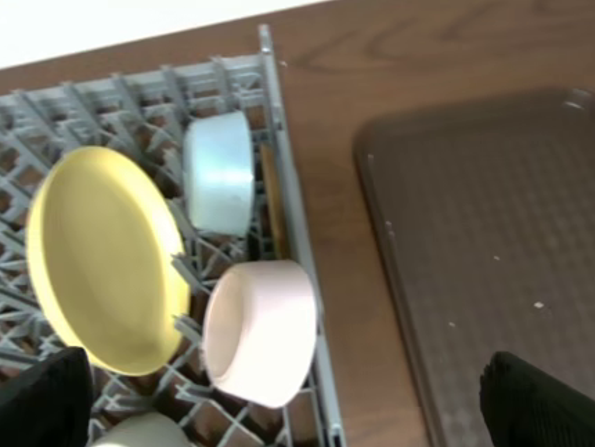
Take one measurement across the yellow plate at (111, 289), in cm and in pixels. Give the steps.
True span ≈ 17.8 cm
Edge pixels: (89, 146), (121, 373)
Span in the image = √((121 - 89)² + (373 - 146)²) = 229 px
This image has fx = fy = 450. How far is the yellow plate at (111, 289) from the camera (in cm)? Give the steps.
Distance from the camera = focal length · true span / span in the image = 450 · 17.8 / 229 = 35.0 cm
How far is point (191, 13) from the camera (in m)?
0.596
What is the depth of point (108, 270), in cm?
37.0
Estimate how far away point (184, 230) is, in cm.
46.2
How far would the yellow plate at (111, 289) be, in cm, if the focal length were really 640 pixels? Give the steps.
Distance from the camera = focal length · true span / span in the image = 640 · 17.8 / 229 = 49.7 cm
